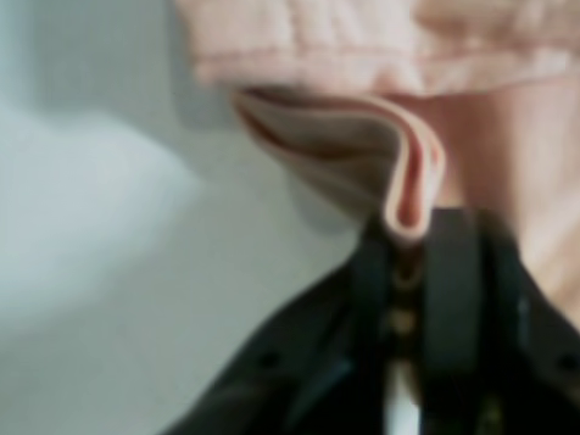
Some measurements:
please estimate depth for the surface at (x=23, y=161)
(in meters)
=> about 0.153 meters
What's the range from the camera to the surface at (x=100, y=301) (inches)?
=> about 5.9 inches
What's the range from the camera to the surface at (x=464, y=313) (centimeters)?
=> about 8.8 centimeters
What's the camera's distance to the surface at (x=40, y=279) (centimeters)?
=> about 15.2 centimeters
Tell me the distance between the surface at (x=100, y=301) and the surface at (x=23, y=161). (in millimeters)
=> about 33 millimeters
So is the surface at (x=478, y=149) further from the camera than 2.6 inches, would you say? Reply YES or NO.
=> YES
